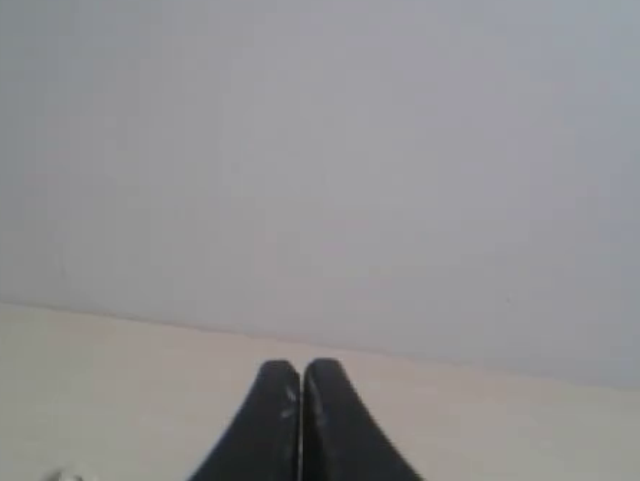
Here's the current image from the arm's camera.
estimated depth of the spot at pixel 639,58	60.2 cm
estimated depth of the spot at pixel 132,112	68.6 cm
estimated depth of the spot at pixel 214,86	66.4 cm
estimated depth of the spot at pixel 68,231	74.2 cm
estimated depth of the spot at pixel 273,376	10.9 cm
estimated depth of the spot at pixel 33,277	76.7 cm
